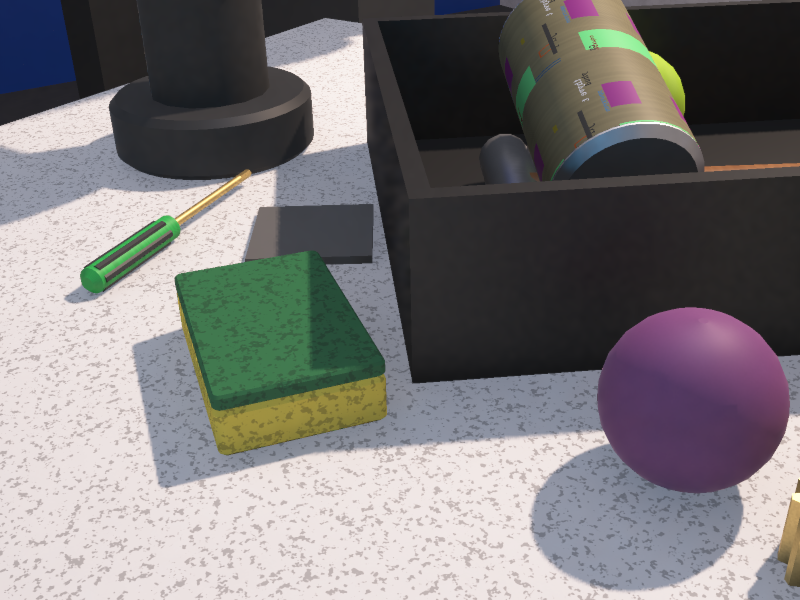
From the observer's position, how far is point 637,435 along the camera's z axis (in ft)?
0.893

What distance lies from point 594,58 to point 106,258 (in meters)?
0.231

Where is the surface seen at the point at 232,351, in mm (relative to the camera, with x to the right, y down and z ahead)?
(-58, 18, 325)

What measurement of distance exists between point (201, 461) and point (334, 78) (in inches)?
17.31

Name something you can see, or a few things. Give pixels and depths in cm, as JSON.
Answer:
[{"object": "tile", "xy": [314, 231], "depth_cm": 45.6}, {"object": "ball", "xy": [693, 400], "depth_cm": 26.2}]

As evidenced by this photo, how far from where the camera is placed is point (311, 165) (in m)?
0.543

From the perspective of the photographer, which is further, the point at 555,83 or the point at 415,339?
the point at 555,83

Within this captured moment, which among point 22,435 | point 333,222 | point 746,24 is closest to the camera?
point 22,435

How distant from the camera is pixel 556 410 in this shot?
333 millimetres

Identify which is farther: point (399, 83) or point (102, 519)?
point (399, 83)

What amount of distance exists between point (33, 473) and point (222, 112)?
0.268 m

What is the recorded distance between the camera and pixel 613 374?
28.1 cm

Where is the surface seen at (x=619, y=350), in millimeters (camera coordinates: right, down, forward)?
(67, 15, 284)

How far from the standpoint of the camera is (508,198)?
31.6cm

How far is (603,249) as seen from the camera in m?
0.329

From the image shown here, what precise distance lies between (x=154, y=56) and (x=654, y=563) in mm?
393

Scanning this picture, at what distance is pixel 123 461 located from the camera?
1.030 feet

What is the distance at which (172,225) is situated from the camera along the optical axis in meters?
0.452
